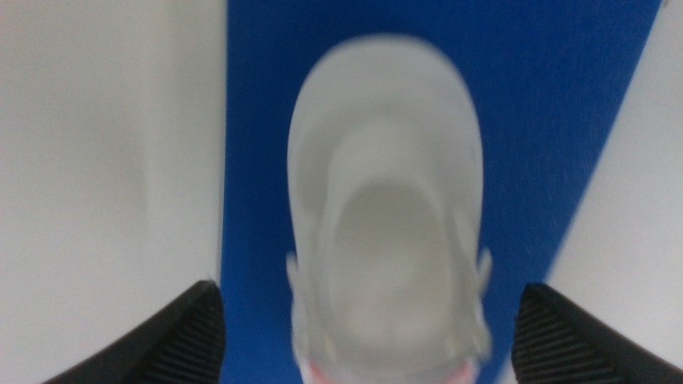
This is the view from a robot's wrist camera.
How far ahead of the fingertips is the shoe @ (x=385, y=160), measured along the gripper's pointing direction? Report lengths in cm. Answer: Approximately 2.7 centimeters.
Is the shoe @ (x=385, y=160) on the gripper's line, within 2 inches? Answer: Yes.
